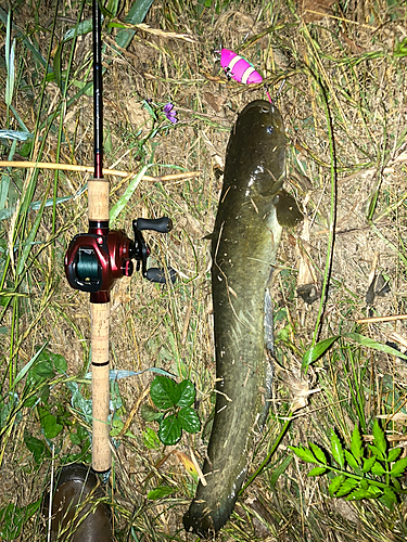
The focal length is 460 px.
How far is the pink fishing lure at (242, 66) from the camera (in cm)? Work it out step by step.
Endpoints: (219, 53), (261, 83)
Physical size ≈ 5.4 cm
Size in the image = √((261 - 219)² + (83 - 53)²) = 52 px
Distance from the camera = focal length × physical size / size in the image = 460 × 5.4 / 52 = 47.8 cm
